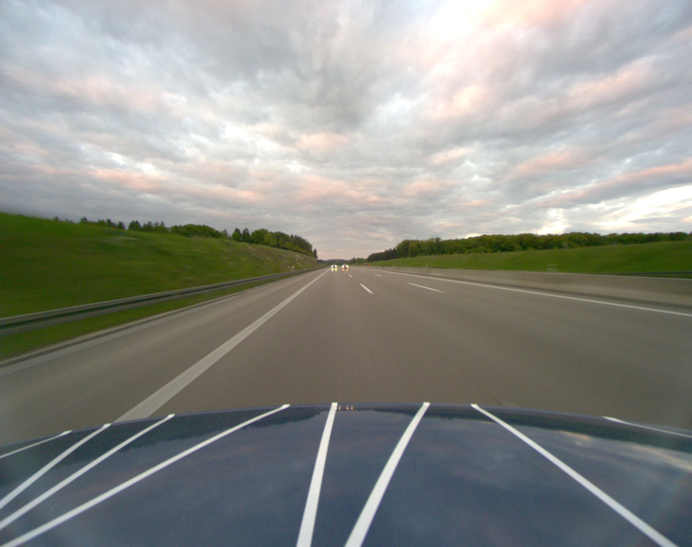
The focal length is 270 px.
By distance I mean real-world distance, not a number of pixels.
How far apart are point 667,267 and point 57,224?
4805 centimetres

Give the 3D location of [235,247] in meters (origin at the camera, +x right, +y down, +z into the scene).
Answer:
(-15.35, -3.66, 36.78)

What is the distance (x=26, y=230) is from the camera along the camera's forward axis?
10.7 metres

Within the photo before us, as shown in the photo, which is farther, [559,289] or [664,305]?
[559,289]

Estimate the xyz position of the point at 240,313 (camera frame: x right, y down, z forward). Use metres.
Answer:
(-3.82, 1.41, 9.63)

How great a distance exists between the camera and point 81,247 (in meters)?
12.3

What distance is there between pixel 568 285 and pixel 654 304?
11.2 ft

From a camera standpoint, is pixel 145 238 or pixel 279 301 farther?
pixel 145 238

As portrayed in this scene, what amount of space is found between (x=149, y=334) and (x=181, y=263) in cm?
1350

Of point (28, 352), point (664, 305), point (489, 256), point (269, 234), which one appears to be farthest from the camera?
point (269, 234)

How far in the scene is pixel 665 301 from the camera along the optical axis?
889cm

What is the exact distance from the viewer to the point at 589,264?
36.4 metres

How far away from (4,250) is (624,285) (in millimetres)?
22045

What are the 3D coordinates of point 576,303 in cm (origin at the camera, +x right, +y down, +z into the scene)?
(824, 107, 1021)

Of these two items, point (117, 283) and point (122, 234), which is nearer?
point (117, 283)

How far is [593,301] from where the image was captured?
1057 centimetres

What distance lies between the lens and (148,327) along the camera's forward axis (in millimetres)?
7544

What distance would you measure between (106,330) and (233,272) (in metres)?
18.0

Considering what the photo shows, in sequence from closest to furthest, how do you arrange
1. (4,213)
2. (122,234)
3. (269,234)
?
1. (4,213)
2. (122,234)
3. (269,234)

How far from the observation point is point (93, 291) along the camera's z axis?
10164 mm

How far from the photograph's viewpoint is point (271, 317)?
8.74 m

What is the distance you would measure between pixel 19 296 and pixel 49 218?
791 cm

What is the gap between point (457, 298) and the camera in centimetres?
1223
